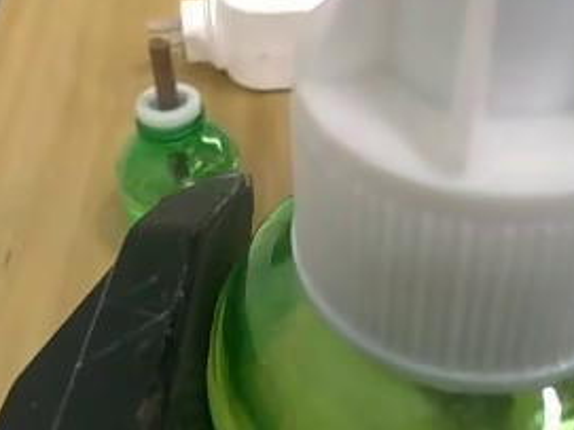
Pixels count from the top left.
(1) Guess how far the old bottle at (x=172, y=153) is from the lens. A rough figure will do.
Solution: 29 cm
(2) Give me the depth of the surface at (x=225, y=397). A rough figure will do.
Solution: 7 cm
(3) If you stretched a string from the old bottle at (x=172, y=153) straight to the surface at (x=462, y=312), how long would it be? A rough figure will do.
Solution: 24 cm
